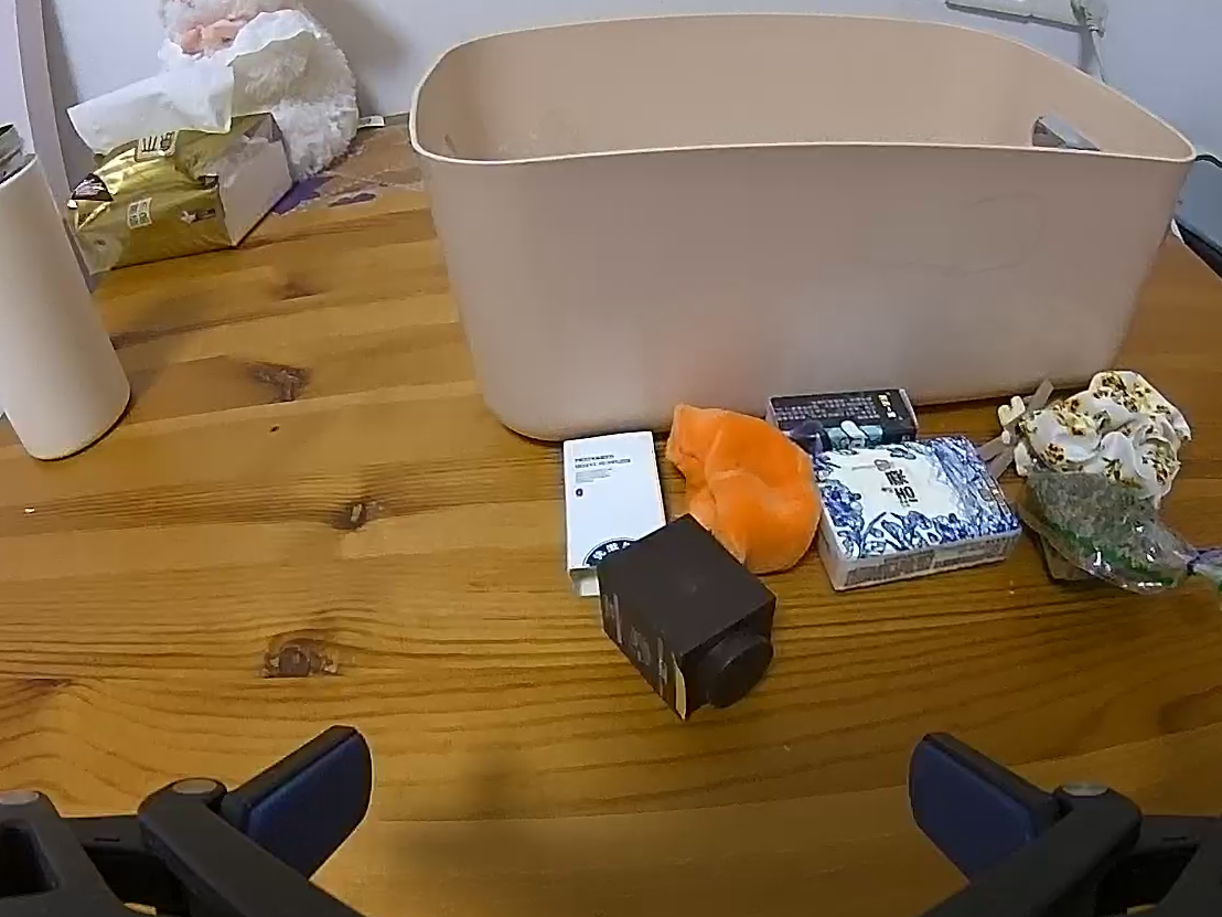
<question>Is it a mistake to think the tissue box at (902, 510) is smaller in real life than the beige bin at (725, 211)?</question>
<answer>no</answer>
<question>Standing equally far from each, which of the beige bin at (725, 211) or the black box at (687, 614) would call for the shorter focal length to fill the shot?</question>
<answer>the beige bin</answer>
